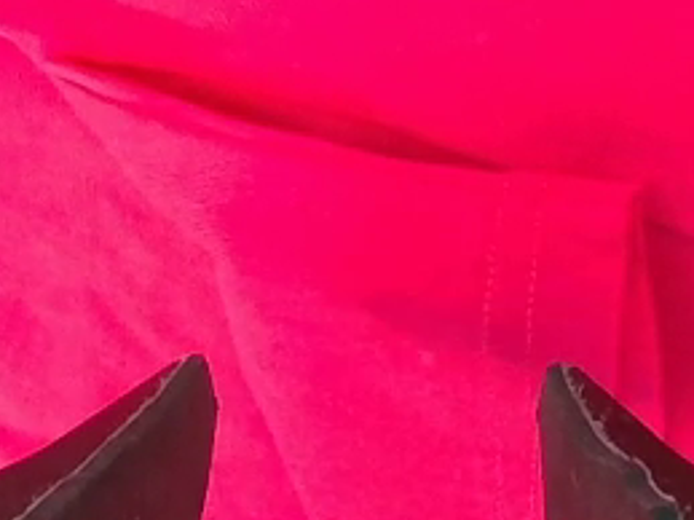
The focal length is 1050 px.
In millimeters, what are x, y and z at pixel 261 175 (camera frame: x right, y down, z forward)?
(-15, -15, 185)

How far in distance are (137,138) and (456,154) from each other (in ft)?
0.19

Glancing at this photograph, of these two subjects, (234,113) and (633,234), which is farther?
(234,113)

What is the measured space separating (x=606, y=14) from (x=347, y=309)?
6.7 centimetres

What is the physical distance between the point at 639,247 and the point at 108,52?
11.3 cm

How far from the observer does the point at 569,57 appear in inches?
6.84

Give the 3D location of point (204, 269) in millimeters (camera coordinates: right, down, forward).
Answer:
(-29, 2, 220)

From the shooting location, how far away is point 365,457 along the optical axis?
0.655 ft

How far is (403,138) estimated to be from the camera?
0.19 metres

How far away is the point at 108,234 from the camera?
0.23 metres

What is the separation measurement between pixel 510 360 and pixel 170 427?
0.07 meters

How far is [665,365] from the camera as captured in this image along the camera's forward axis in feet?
0.59

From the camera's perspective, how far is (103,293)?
23.5 cm

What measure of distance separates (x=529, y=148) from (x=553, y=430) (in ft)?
0.20

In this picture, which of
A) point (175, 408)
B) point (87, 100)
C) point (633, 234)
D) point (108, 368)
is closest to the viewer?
point (175, 408)

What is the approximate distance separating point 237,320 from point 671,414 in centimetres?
8.0

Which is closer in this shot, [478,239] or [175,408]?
[175,408]

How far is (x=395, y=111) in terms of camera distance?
0.19 metres

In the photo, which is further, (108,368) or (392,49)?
(108,368)

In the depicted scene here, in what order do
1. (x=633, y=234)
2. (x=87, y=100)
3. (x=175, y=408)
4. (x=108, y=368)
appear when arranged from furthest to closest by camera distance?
(x=108, y=368)
(x=87, y=100)
(x=633, y=234)
(x=175, y=408)

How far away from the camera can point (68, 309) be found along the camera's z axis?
0.24 m

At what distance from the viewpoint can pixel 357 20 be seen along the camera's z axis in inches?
7.45

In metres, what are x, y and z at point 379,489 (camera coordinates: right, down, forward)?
(0.006, 0.044, 0.202)
